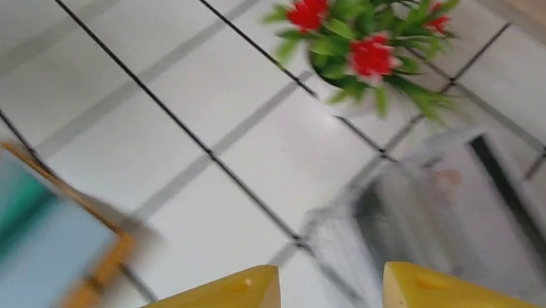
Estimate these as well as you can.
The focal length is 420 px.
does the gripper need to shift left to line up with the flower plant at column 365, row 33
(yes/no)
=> No.
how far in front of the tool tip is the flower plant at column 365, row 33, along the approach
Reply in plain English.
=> 7.6 in or so.
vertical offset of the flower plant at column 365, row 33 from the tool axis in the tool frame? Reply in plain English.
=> A correction of 0.4 in up.
